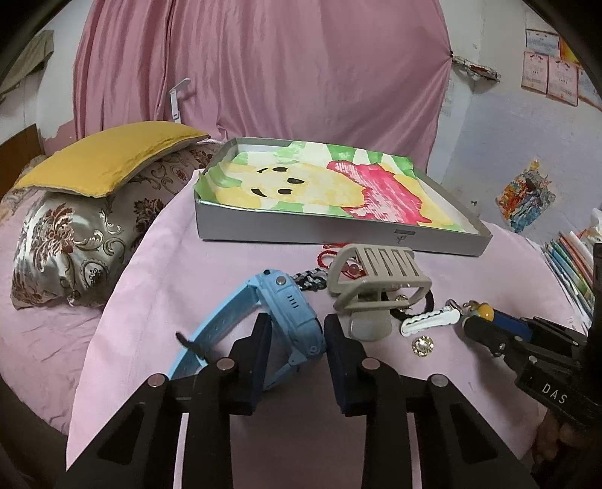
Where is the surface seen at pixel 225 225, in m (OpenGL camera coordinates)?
(-0.056, 0.028, -0.174)

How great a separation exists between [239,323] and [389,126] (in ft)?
4.513

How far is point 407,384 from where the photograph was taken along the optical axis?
0.068 metres

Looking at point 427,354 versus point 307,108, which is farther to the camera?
point 307,108

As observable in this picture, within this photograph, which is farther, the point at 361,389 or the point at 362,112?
the point at 362,112

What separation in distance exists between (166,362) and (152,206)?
0.469 m

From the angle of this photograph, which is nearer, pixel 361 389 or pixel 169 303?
pixel 361 389

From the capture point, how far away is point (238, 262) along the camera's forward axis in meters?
0.173

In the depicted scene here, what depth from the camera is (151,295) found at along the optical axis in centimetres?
13.4

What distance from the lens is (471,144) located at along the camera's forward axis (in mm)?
1001

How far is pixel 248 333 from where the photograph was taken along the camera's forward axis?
13.1cm

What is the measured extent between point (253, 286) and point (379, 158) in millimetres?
374

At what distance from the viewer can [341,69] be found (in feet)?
2.840

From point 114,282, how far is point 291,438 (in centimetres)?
46.0

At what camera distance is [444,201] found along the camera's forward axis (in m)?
0.316

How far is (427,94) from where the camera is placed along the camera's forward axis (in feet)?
3.015

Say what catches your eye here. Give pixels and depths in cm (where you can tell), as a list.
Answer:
- colourful drawing [338, 191]: 29.0 cm
- red string bracelet [327, 254]
- blue smartwatch [290, 312]: 10.7 cm

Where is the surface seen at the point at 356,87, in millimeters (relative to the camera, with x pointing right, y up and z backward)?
(310, 917, -931)
